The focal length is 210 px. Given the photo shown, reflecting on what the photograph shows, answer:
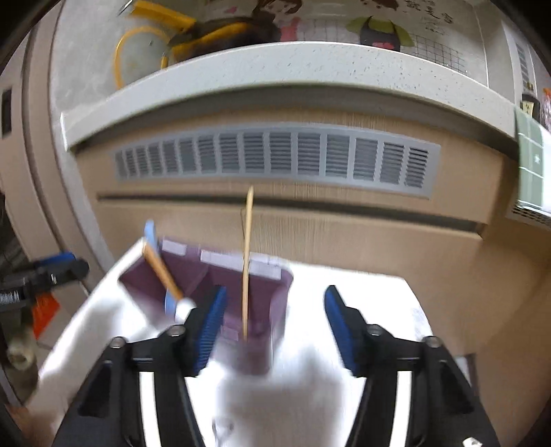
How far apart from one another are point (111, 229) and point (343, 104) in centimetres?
61.7

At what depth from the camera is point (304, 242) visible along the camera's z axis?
1.115 ft

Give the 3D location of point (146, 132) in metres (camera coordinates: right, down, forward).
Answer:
(-0.224, -0.177, 0.290)

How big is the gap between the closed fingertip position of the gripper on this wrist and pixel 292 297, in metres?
0.185

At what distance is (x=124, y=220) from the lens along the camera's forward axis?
0.431 meters

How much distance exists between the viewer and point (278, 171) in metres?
0.284

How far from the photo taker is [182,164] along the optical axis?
310mm

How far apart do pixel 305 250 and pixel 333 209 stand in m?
0.085

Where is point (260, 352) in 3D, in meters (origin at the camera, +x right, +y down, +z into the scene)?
(-0.012, 0.097, 0.153)

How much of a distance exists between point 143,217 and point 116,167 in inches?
5.18

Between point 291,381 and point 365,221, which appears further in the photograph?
point 365,221

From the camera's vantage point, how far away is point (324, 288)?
0.314 m

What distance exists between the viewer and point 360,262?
33.3cm

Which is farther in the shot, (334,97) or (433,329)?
(433,329)

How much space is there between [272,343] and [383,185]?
23.7 cm

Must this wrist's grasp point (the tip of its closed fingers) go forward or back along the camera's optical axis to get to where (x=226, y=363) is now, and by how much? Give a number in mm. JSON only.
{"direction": "forward", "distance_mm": 74}

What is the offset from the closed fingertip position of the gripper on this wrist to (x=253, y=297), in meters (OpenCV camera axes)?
(-0.024, 0.034, 0.095)

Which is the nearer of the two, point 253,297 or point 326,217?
point 253,297

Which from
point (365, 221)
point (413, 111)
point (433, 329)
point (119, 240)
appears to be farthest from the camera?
point (119, 240)

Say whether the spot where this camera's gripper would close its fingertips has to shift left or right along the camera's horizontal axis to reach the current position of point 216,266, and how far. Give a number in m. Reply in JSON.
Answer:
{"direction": "left", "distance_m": 0.063}

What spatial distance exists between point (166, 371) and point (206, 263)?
0.173 m

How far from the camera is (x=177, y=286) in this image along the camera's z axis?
0.841 ft

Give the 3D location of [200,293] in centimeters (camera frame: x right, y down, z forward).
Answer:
(-7.9, 6.4, 21.0)

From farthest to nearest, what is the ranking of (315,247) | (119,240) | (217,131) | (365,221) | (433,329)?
(119,240) > (433,329) > (315,247) > (365,221) > (217,131)

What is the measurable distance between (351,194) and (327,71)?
165 millimetres

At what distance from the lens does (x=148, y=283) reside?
23.2cm

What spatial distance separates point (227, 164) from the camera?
29.5 centimetres
